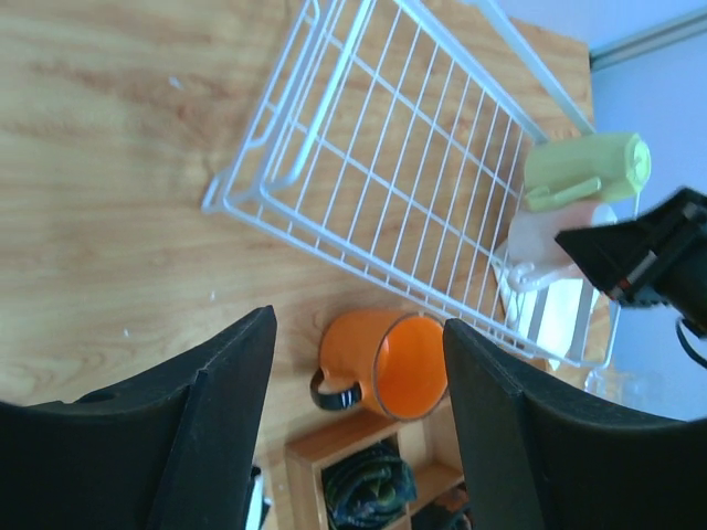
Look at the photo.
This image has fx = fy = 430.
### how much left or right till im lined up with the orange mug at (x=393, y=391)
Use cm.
3 cm to the right

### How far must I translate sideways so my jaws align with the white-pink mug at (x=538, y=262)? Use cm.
18 cm to the right

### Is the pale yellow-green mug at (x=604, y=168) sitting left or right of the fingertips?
Right

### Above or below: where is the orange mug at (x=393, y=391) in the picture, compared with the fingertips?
Below

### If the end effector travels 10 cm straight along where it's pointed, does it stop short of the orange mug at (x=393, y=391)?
No

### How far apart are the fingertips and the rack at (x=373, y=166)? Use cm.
Approx. 31 cm

